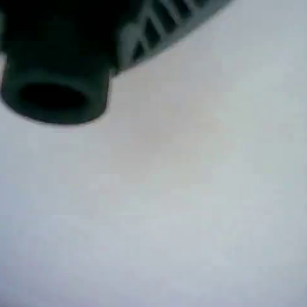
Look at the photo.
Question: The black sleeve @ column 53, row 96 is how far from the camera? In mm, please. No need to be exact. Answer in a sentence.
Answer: Seen from the camera, the black sleeve @ column 53, row 96 lies at a depth of 93mm.

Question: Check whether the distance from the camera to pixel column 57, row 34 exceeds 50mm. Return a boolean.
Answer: True

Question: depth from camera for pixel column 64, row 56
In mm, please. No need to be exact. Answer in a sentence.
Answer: Pixel column 64, row 56 has a depth from the camera of 76mm.

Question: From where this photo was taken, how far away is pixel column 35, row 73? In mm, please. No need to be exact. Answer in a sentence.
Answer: The estimated depth of pixel column 35, row 73 from the camera is 77mm.

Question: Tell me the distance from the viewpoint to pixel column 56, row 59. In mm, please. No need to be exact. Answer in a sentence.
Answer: The camera is separated from pixel column 56, row 59 by 76mm.

